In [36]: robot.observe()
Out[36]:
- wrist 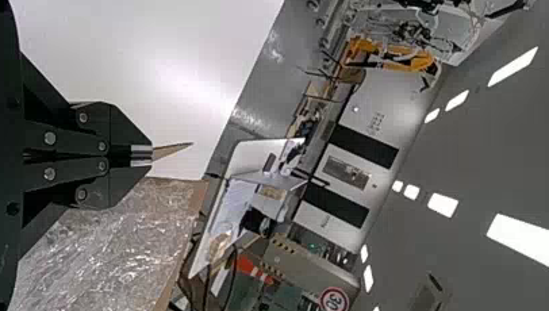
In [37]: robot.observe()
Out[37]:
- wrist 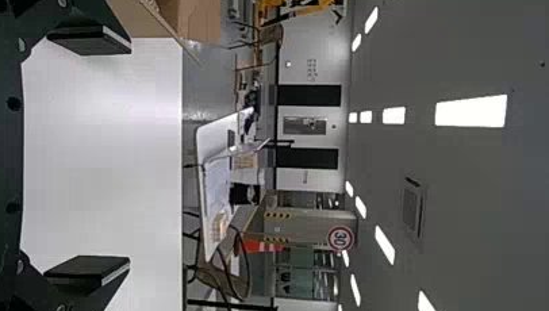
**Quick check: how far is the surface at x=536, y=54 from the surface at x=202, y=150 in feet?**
8.0 feet

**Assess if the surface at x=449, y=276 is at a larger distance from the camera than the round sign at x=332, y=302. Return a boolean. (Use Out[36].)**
false

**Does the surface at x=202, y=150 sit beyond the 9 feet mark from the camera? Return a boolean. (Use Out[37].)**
false

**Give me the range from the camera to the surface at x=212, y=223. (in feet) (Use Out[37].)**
4.3 feet

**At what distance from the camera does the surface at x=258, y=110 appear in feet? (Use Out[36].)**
10.8 feet

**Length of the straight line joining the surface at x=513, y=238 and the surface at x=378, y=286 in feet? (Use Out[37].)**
14.2 feet

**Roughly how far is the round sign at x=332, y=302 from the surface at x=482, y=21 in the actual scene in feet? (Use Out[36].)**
13.7 feet

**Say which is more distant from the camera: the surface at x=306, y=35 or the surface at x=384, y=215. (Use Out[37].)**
the surface at x=306, y=35

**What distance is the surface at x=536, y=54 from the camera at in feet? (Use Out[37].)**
6.9 feet

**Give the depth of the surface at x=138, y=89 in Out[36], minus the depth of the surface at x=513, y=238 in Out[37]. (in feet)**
-6.2 feet

